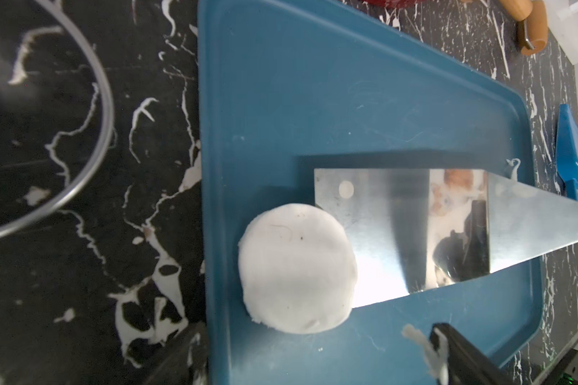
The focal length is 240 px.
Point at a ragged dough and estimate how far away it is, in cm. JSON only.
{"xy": [298, 264], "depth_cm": 10.9}
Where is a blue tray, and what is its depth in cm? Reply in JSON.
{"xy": [322, 89], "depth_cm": 14.7}
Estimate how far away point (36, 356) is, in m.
0.083
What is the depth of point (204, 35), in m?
0.108
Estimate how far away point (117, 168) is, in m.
0.097
